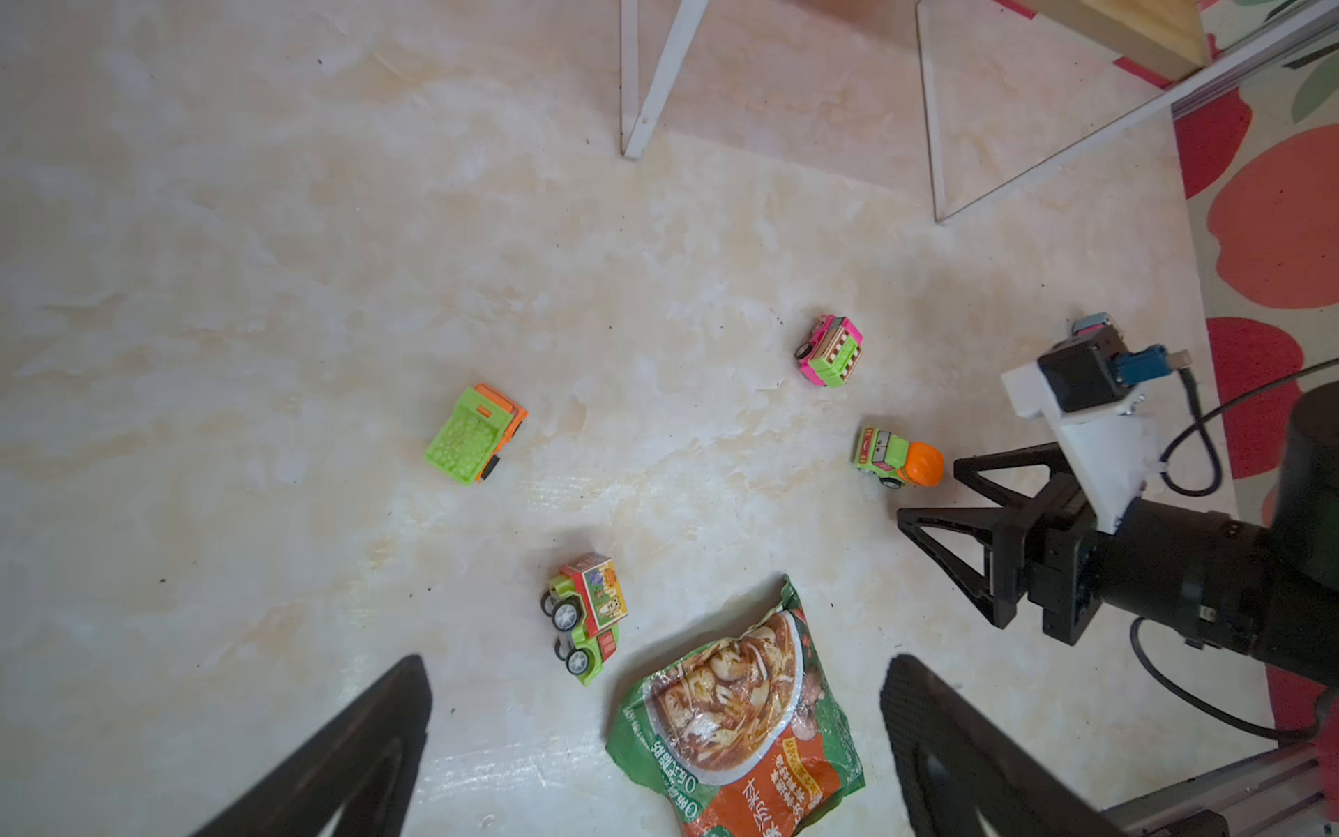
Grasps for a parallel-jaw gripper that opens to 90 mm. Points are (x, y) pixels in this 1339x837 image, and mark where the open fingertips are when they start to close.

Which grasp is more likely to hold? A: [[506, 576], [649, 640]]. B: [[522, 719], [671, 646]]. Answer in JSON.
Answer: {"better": "A", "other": "slips"}

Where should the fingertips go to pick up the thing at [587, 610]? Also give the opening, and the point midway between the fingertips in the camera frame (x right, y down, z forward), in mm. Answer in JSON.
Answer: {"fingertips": [[530, 637], [633, 585]], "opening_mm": 59, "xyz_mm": [-40, 101, 251]}

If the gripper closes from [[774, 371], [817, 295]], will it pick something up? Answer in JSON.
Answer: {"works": false, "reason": "slips"}

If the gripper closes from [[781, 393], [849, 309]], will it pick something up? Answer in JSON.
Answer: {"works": true}

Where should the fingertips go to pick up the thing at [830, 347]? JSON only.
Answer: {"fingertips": [[819, 402], [821, 305]]}

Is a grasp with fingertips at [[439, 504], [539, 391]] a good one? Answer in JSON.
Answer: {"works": true}

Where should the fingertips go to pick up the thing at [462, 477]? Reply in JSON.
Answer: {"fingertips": [[404, 437], [546, 421]]}

